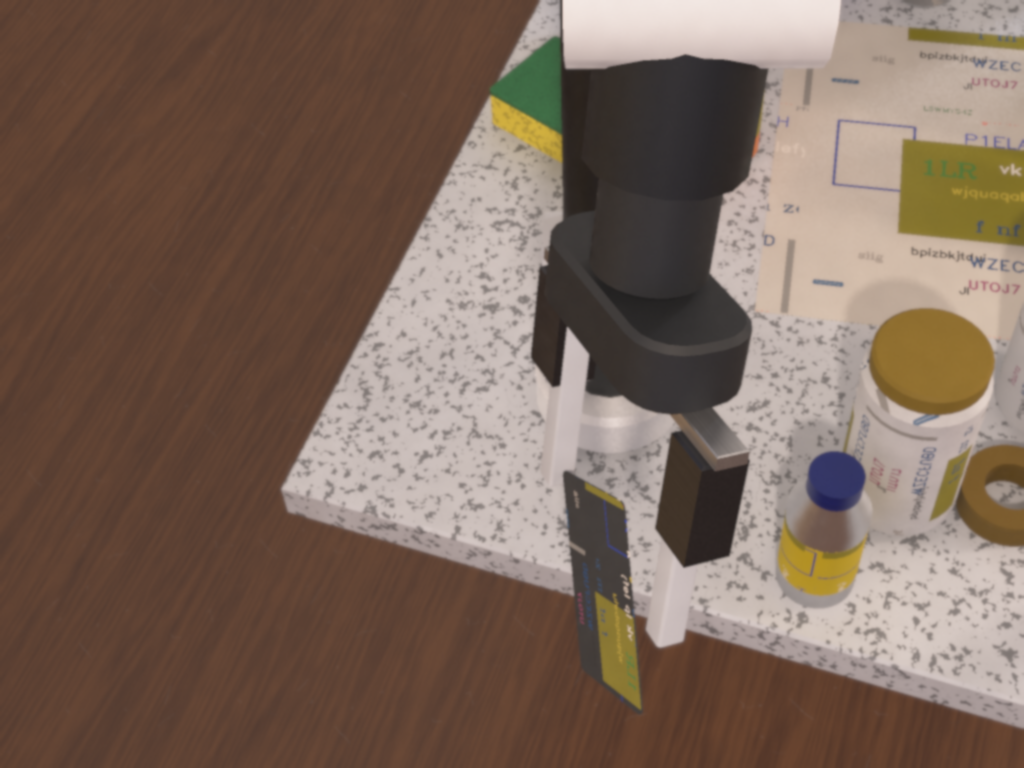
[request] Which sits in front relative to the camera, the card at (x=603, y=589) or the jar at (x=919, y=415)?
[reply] the card
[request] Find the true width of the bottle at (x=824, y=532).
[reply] 4.4 cm
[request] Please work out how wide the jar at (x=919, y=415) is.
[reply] 6.8 cm
